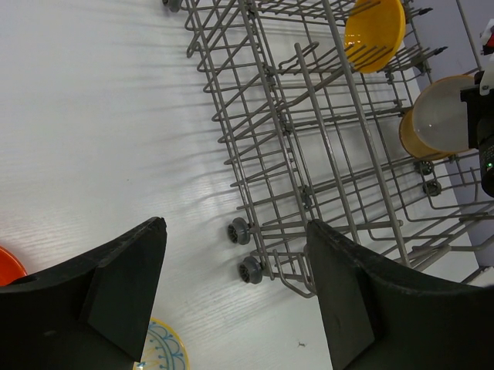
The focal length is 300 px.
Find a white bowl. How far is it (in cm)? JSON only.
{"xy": [440, 112], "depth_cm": 42.7}
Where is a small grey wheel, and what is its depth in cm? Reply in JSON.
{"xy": [249, 269], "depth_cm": 37.3}
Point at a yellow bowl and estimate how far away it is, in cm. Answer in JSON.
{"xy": [376, 22], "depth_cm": 48.2}
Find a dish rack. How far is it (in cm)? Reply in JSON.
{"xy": [309, 125], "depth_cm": 50.4}
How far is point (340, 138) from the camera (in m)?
0.520
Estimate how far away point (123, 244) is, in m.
0.104
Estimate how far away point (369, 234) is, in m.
0.523
